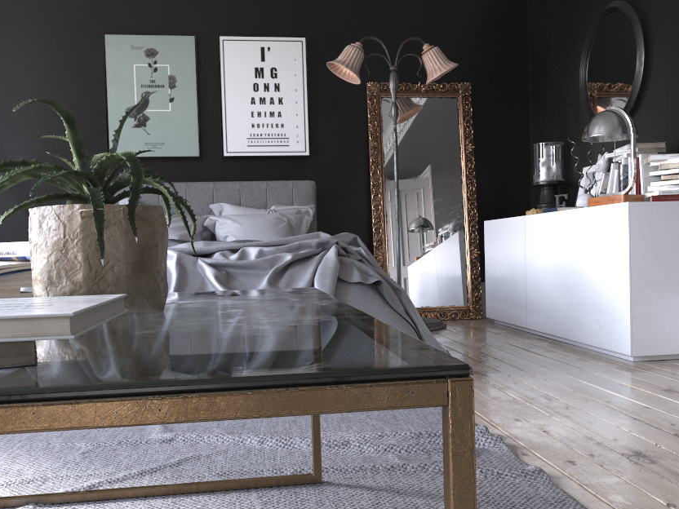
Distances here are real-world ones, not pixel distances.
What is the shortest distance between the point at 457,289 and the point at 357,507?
4871 millimetres

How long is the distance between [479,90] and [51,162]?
390 centimetres

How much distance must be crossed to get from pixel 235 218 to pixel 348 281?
2245 millimetres

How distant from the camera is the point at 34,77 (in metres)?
6.30

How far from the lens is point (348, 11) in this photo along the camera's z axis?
6647 mm

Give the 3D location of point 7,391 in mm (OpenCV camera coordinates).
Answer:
(-264, 109, 579)

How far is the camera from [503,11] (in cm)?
684

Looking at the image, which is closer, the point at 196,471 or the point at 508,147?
the point at 196,471

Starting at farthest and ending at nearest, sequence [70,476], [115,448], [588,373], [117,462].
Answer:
[588,373], [115,448], [117,462], [70,476]

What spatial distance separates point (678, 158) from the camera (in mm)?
3963

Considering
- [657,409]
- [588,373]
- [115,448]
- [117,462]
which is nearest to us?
[117,462]

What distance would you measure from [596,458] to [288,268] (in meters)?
2.07

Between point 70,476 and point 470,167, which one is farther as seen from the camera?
point 470,167

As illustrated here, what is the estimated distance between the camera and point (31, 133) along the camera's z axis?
6.30 meters

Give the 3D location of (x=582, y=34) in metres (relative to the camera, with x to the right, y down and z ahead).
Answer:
(1.93, -1.75, 5.77)

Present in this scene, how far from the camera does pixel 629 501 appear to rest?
1.83 metres

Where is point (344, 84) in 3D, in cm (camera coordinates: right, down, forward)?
(5, -155, 664)

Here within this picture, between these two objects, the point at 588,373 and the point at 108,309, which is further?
the point at 588,373

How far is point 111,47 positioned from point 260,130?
1.44 m

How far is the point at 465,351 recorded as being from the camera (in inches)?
179

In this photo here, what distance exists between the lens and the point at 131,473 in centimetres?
218

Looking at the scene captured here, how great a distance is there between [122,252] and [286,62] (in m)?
5.55

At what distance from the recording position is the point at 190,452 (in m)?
2.42
